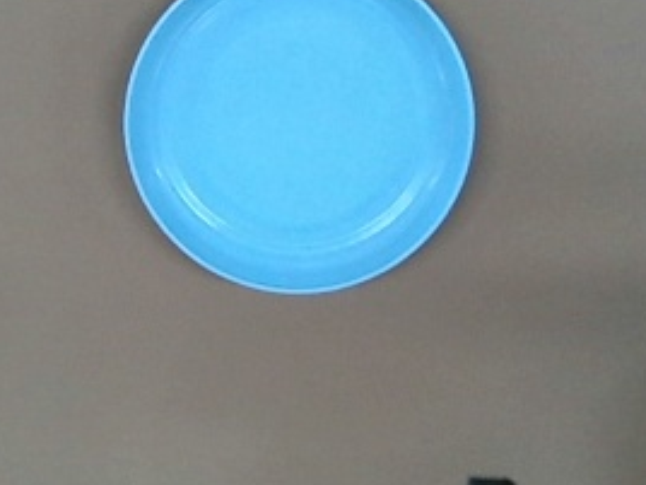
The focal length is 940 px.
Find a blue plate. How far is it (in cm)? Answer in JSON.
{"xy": [300, 102], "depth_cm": 54.1}
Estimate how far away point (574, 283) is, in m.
0.567
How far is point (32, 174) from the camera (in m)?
0.560
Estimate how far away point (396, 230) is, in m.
0.550
